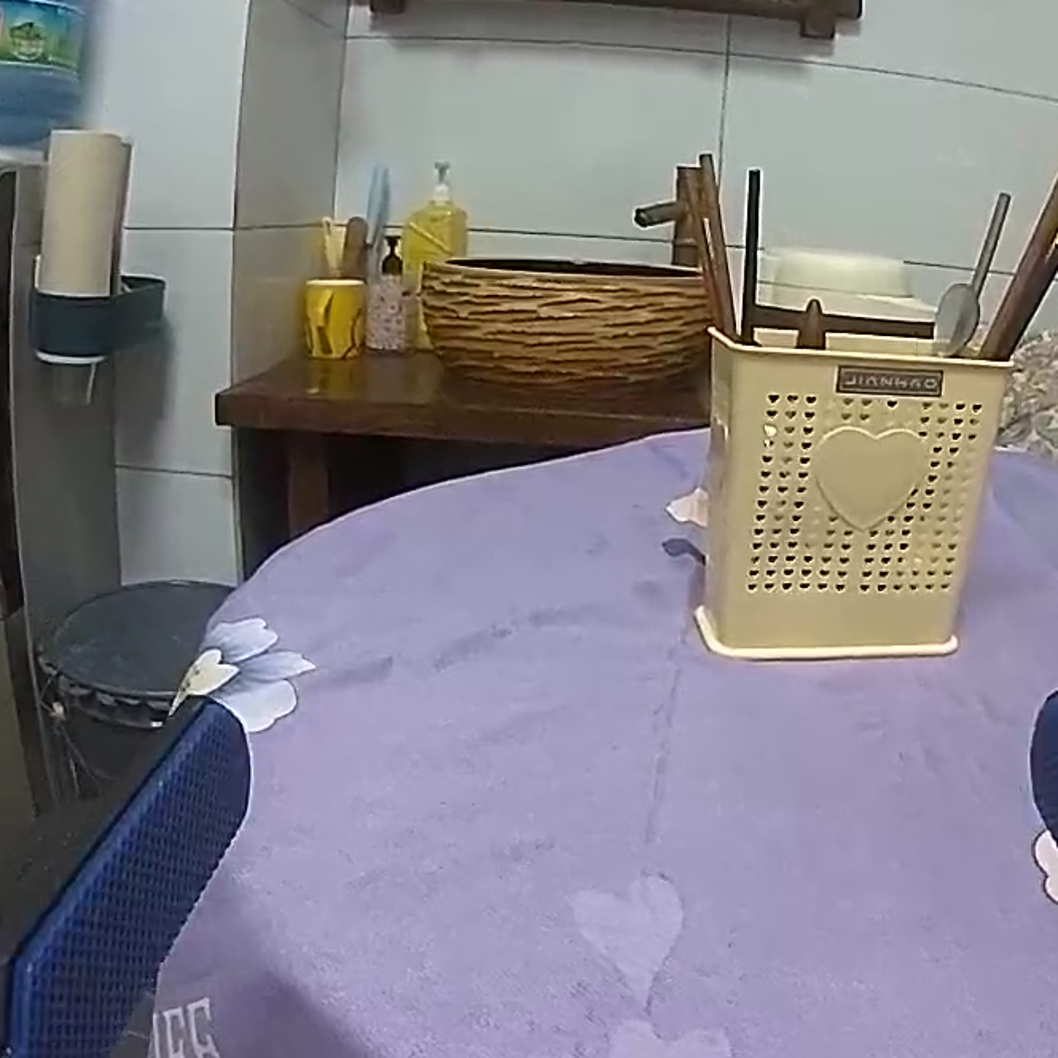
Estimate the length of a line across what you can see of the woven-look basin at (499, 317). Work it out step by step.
Physical span: about 14.0 cm
Edge pixels: (560, 386), (567, 262)
Span in pixels = sqrt((567 - 560)^2 + (386 - 262)^2) = 124 px
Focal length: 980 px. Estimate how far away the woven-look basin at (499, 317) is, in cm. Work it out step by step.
Depth = focal length * physical span / span in pixels = 980 * 14.0 / 124 = 110.6 cm
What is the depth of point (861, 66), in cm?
144.2
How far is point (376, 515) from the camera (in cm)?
64.3
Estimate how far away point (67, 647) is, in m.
0.90
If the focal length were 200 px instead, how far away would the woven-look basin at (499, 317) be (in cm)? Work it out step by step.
Depth = focal length * physical span / span in pixels = 200 * 14.0 / 124 = 22.6 cm
